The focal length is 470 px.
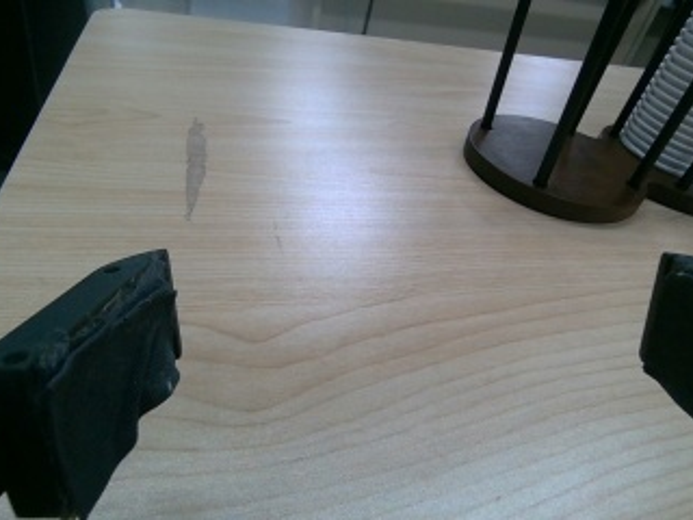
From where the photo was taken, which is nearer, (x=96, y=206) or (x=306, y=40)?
(x=96, y=206)

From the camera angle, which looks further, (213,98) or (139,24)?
(139,24)

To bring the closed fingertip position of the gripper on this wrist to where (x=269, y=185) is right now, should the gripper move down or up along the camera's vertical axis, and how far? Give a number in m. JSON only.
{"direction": "up", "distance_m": 0.042}

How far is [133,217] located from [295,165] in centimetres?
8.5

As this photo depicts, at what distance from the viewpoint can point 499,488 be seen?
12.6cm

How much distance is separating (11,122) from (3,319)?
1221 millimetres

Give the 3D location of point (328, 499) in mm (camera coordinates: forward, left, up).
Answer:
(117, 5, -60)

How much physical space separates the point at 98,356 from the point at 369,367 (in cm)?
9.8

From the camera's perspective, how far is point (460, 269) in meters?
0.197

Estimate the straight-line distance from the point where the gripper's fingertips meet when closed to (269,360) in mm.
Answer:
57

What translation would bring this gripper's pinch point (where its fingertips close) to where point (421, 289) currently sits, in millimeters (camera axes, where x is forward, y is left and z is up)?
(71, -16, -5)

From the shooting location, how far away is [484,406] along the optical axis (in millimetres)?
146

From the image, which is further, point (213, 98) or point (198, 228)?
point (213, 98)

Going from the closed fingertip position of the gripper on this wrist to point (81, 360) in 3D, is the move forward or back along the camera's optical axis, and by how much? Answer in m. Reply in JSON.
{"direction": "back", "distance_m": 0.051}

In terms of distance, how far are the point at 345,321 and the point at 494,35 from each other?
169.9 cm

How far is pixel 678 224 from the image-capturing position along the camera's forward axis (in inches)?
10.29

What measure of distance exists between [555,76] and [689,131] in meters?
0.210

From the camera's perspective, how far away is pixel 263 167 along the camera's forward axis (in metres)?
0.232

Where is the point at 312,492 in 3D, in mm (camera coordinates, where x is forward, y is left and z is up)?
(118, 8, -59)

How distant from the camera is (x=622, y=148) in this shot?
30.4 cm

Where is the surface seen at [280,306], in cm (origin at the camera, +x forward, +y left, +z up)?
(16.5, 2.3, -1.6)

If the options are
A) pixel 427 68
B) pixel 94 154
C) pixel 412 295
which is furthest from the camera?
pixel 427 68

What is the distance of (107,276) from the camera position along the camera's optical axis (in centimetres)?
7.8

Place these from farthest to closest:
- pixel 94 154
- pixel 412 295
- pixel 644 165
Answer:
pixel 644 165 > pixel 94 154 > pixel 412 295

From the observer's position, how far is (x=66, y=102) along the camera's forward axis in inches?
9.88

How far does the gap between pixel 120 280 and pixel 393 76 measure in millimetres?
338

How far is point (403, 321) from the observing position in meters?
0.169
